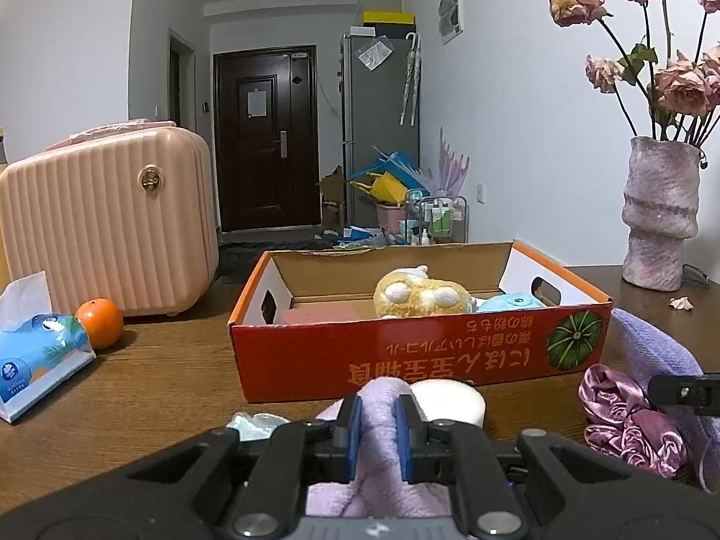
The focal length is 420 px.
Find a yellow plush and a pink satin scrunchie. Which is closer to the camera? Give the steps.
Yellow plush: pixel (404, 292), depth ≈ 42.6 cm
Pink satin scrunchie: pixel (624, 428), depth ≈ 23.3 cm
Compare the depths: 23.3 < 42.6
Closer: pink satin scrunchie
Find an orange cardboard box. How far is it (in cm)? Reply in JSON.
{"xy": [314, 360], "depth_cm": 31.7}
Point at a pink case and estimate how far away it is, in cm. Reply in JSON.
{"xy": [110, 211], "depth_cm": 41.6}
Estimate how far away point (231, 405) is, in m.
0.33
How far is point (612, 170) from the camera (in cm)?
95.4
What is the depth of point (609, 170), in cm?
96.5
